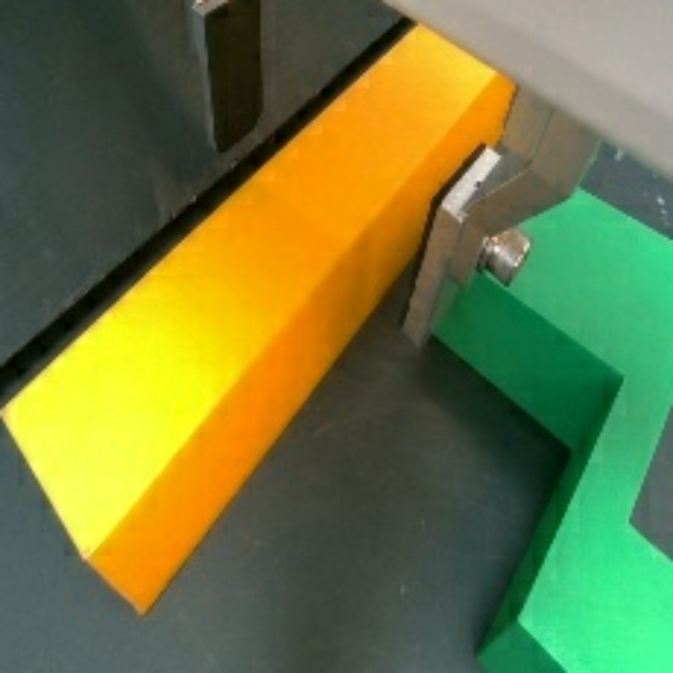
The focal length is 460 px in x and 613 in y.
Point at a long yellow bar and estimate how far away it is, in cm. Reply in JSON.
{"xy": [147, 428], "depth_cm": 10.0}
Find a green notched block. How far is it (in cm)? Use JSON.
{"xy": [580, 340], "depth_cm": 11.5}
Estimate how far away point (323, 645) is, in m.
0.111
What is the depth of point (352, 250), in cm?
12.7
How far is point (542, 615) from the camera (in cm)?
8.5
